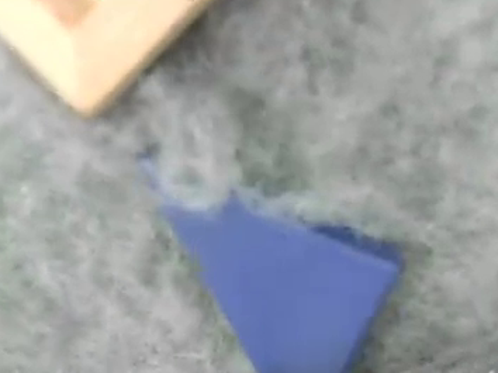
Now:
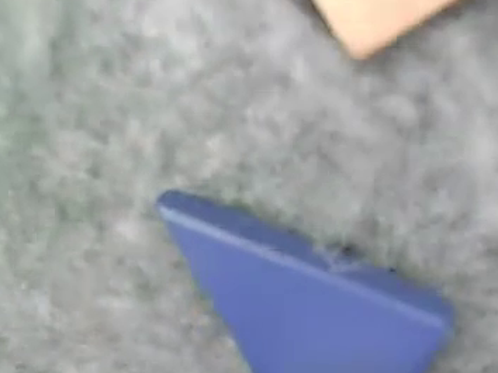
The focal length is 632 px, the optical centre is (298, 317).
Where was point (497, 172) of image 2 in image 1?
[242, 185]
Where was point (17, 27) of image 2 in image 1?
out of view
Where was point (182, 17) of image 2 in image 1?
out of view
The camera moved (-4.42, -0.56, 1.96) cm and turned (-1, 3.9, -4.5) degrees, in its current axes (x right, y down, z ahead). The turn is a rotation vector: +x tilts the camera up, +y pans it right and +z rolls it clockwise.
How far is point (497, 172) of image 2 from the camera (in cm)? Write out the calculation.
In image 1: (242, 185)
Lens distortion: small
Corrected for the turn = (242, 185) rotated by (1, -3.9, 4.5) degrees = (209, 167)
Parallax in x = 209 - 497 = -288 px
Pixels from centre = 209 - 298 = -89 px
Depth = (focal length × move right - pixels from centre × move ahead) / parallax = (632 × (-4.42) - (-89) × 1.96) / (-288) = (-2793.44 - (-174.44)) / (-288) = -2619 / (-288) = 9.1 cm
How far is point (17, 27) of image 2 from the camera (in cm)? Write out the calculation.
In image 1: out of view, so can't triangulate
Estimated depth ≈ 9.1 cm
